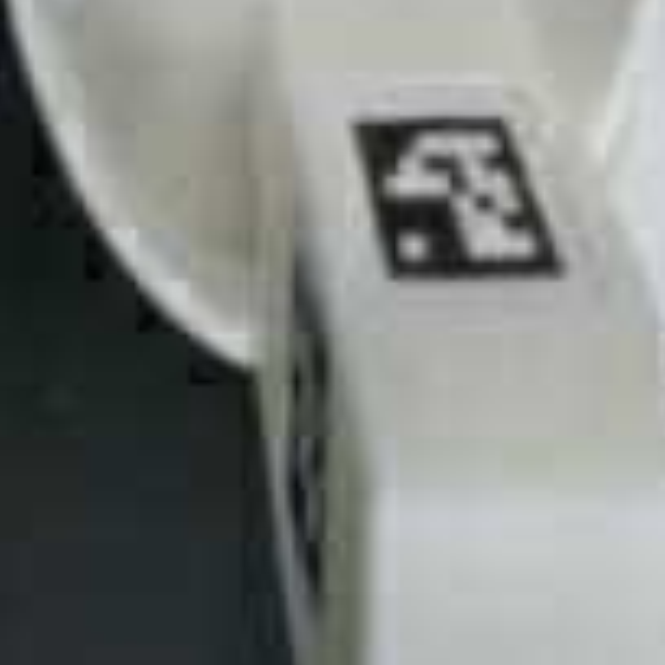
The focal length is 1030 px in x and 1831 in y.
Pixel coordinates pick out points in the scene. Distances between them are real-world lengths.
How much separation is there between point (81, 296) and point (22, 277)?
0.01 metres

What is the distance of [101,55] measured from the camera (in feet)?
0.53

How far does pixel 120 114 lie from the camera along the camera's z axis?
16.3cm

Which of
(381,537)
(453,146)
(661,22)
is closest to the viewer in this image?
(381,537)

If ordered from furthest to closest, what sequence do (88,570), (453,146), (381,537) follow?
(88,570) > (453,146) > (381,537)

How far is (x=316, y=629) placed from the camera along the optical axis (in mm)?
122

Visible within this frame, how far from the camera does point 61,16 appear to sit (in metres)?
0.15

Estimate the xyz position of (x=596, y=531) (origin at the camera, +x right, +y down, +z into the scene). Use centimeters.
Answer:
(2.5, 1.1, 10.4)

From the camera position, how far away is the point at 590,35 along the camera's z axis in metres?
0.17

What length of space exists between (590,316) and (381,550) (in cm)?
3.2

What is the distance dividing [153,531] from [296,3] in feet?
0.24

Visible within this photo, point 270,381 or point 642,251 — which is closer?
point 270,381

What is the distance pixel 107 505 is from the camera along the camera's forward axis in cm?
18.7

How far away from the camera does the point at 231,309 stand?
0.512ft

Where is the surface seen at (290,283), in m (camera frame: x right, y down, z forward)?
(-0.005, -0.004, 0.134)

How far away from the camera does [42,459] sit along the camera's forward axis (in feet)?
0.60

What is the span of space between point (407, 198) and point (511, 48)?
0.096 feet

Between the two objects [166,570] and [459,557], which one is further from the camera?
[166,570]

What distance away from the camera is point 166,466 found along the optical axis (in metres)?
0.19

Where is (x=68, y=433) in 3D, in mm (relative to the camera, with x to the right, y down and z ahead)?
(-48, 10, 183)

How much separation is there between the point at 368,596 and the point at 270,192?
52mm

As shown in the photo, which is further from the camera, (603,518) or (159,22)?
(159,22)

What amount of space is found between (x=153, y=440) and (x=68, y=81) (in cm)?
5.2
